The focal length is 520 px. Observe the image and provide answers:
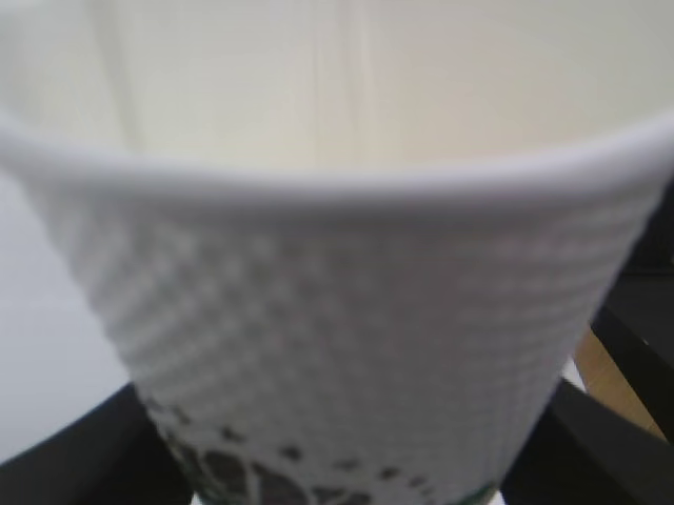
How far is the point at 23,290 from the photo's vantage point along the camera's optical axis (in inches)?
14.98

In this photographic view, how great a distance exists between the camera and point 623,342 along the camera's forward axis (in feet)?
1.092

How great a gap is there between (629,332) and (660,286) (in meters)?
0.063

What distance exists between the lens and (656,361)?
0.318 metres

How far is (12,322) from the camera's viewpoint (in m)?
0.353

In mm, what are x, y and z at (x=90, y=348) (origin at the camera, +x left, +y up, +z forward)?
(156, -72, 330)

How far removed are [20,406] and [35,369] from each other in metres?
0.028

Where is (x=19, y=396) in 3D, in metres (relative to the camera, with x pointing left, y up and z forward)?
(0.183, -0.093, 0.301)

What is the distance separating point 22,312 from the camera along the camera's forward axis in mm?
361

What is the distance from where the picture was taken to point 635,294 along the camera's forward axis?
366mm

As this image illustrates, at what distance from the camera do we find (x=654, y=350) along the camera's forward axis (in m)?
0.322

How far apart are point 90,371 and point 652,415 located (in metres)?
0.337

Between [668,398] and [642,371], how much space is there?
0.019 m

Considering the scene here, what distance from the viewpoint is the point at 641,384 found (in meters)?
0.316

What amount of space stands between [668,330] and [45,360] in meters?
0.393

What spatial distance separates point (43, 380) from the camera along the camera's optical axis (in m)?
0.310

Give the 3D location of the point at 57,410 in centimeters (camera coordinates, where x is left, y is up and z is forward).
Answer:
(15.6, -9.8, 29.1)
